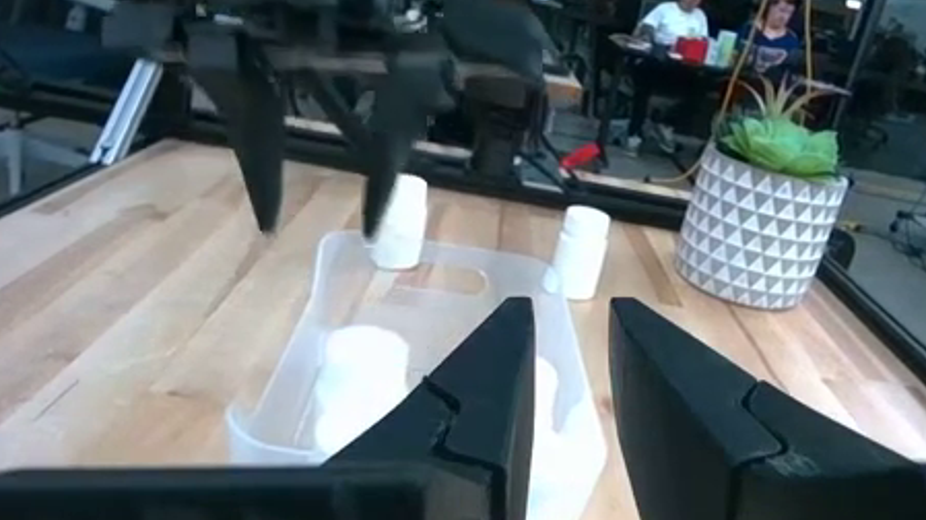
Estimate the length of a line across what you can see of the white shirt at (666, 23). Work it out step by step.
Real span ≈ 34.1 cm
Edge pixels: (640, 23), (706, 23)
Span in pixels = 706 - 640 = 66 px
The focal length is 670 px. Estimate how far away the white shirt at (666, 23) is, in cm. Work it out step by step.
Depth = focal length × real span / span in pixels = 670 × 34.1 / 66 = 346.2 cm
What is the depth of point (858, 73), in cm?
390.9
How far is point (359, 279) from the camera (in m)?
0.500
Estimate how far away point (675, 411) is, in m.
0.077
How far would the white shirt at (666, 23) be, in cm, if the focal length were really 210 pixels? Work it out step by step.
Depth = focal length × real span / span in pixels = 210 × 34.1 / 66 = 108.5 cm
